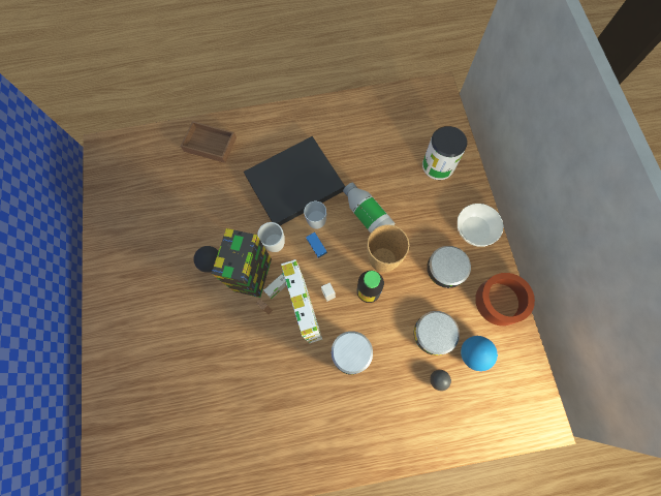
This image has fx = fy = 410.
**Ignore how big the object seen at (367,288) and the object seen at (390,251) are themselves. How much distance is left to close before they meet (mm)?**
12 millimetres

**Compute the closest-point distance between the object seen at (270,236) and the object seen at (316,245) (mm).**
46 millimetres

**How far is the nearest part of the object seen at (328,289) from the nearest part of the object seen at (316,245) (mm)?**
70 millimetres

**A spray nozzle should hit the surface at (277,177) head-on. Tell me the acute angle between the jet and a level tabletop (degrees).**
90°

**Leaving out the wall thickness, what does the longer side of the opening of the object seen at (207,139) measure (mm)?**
100 millimetres

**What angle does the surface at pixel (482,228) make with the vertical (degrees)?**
90°

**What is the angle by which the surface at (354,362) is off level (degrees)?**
0°

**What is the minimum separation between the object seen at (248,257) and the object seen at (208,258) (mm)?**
39 millimetres

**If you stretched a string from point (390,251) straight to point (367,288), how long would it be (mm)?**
149 millimetres

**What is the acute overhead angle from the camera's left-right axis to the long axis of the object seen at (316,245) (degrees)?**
59°

